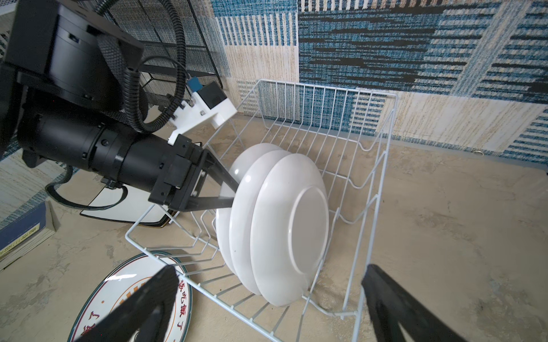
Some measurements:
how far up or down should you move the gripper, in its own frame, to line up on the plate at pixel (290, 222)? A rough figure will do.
7 centimetres down.

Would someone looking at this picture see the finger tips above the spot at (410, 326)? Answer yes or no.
Yes.

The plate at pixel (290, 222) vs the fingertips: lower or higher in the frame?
Higher.

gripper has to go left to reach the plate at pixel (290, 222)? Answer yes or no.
No.

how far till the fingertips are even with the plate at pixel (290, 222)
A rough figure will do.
~12 centimetres.

